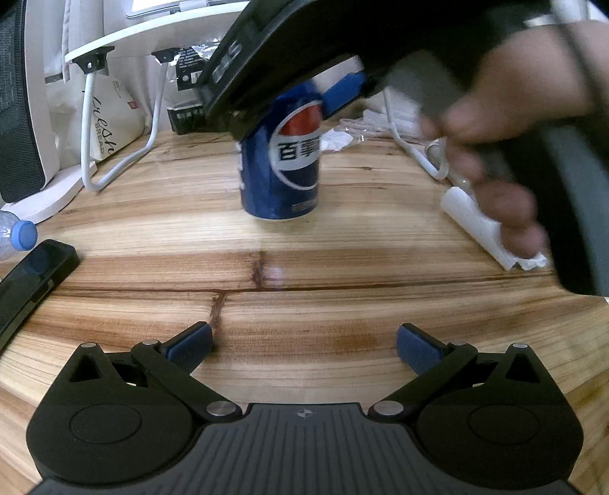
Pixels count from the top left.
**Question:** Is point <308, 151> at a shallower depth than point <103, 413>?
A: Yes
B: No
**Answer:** B

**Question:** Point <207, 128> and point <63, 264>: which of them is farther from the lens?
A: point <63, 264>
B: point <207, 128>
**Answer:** B

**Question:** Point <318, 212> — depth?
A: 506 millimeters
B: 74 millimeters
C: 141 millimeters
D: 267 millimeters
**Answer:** D

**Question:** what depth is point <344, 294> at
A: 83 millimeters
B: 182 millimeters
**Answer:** B

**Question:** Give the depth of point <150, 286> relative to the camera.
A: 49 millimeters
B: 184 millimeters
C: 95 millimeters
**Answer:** B

